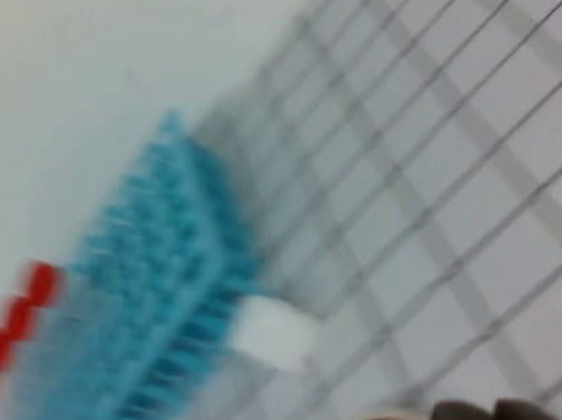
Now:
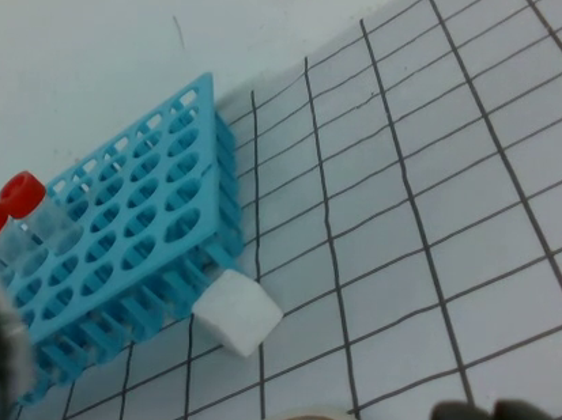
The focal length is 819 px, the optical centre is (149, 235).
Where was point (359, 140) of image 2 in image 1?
[335, 128]
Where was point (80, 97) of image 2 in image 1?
[66, 169]
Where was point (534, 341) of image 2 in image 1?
[558, 281]
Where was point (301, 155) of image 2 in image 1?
[287, 158]
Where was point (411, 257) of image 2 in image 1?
[419, 230]
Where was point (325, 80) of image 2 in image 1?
[288, 79]
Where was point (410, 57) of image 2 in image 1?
[355, 32]
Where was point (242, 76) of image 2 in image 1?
[207, 99]
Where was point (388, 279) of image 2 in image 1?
[404, 258]
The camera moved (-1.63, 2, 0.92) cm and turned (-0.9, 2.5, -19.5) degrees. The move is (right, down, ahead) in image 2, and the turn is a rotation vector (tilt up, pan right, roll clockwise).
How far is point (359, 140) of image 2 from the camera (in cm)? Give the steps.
In image 1: (335, 128)
Lens distortion: small
Without the rotation = (335, 128) rotated by (0.9, -2.5, 19.5) degrees = (326, 178)
Disparity in y = 178 − 140 = 38 px
Pixels from centre = 178 − 235 = -57 px
Depth = (focal length × move down − pixels from centre × move ahead) ÷ disparity = (819 × 2 − (-57) × 0.92) ÷ 38 = (1638 − (-52.44)) ÷ 38 = 1690.44 ÷ 38 = 44.5 cm
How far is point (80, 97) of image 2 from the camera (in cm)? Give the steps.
In image 1: (66, 169)
Lens distortion: small
Without the rotation = (66, 169) rotated by (0.9, -2.5, 19.5) degrees = (59, 126)
Disparity in y = 126 − 97 = 29 px
Pixels from centre = 126 − 235 = -109 px
Depth = (focal length × move down − pixels from centre × move ahead) ÷ disparity = (819 × 2 − (-109) × 0.92) ÷ 29 = (1638 − (-100.28)) ÷ 29 = 1738.28 ÷ 29 = 59.9 cm
